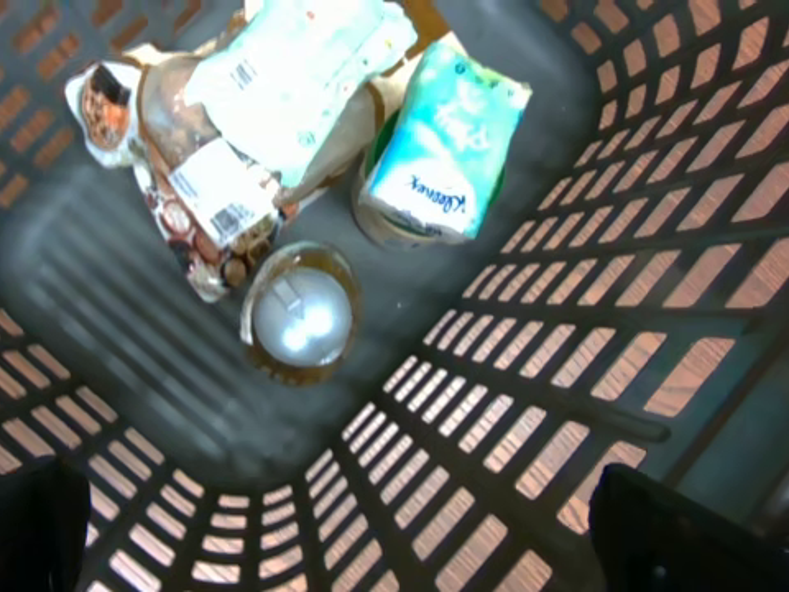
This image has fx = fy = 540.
- the tissue pack longest visible dimension: 78 mm.
- distance between the barcode label near (224, 188) and the shiny-lidded jar near (296, 313): 151 mm.
- Distance (the tissue pack near (439, 140), the white pouch near (298, 66)): 102 mm.
- the tissue pack measured width: 50 mm.
- depth reading for the shiny-lidded jar: 164 mm.
